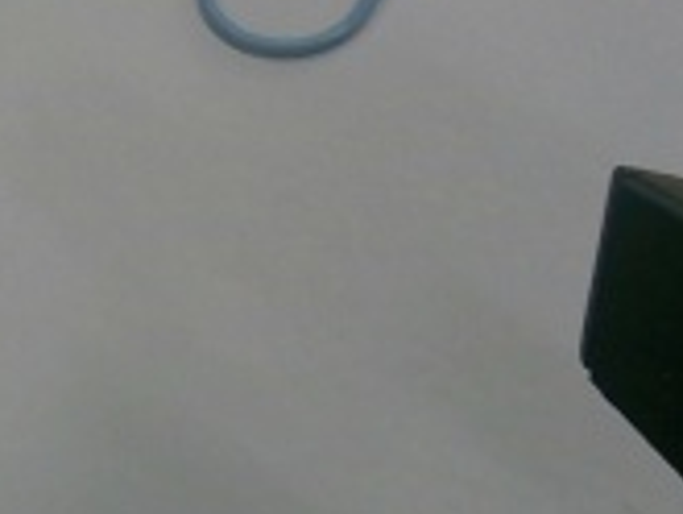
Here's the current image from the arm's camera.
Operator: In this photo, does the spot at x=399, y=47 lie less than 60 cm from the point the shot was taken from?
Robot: Yes
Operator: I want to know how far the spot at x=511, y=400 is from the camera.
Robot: 21.3 cm
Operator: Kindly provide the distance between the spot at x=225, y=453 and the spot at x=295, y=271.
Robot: 4.6 cm
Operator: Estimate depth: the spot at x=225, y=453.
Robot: 20.4 cm
